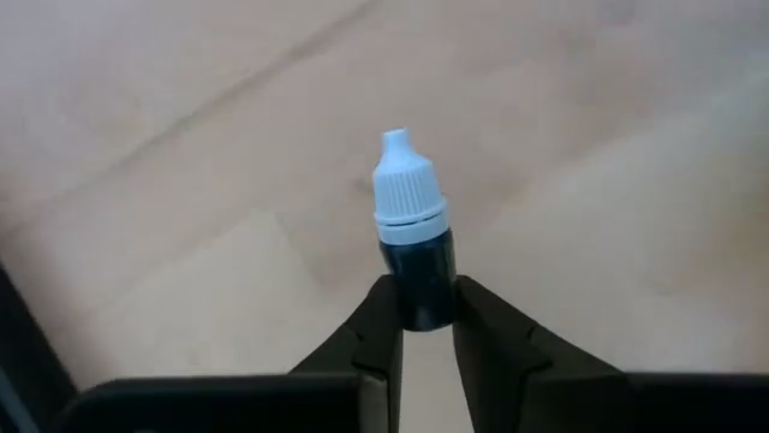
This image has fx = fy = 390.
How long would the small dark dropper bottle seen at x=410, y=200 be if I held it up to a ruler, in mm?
53 mm
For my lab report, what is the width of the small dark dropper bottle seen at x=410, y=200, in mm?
18 mm
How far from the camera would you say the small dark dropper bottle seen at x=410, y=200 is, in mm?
97 mm
